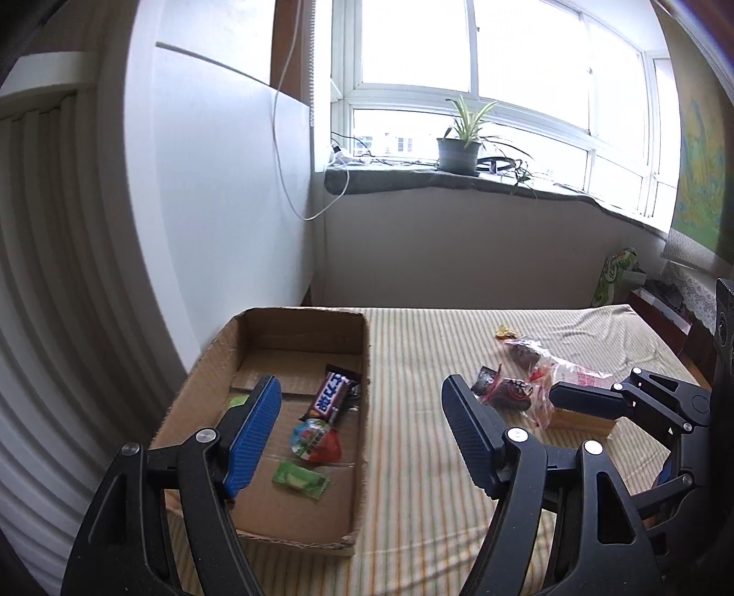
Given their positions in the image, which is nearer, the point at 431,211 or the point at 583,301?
the point at 431,211

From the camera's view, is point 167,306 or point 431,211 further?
point 431,211

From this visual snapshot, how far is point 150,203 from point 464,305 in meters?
0.896

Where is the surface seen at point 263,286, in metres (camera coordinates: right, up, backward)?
(-0.169, 0.033, -0.463)

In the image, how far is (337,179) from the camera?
728 millimetres

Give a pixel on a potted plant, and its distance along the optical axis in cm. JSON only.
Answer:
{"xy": [459, 154], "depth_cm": 73.0}

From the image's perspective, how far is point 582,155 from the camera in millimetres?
1204

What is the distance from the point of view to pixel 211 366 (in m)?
0.267

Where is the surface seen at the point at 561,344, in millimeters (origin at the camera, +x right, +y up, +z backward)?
(316, -62, -365)

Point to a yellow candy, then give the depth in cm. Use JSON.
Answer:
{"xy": [505, 333], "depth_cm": 38.5}

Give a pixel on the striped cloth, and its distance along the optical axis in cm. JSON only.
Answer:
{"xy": [436, 459], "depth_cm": 22.8}

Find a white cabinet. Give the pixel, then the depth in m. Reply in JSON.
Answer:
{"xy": [220, 184], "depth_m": 0.290}

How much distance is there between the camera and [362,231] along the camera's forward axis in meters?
0.808

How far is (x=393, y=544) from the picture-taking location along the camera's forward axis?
0.523 feet

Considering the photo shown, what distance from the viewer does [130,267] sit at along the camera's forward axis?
17.4cm

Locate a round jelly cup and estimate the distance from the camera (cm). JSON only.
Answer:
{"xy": [314, 439], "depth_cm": 22.6}

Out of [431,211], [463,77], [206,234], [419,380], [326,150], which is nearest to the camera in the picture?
[206,234]

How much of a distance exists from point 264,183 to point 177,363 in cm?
33.2

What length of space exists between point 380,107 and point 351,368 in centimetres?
142.1

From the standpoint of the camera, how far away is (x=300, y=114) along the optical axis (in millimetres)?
562

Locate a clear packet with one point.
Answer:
(528, 353)

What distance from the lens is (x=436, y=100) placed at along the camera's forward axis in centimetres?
116.2
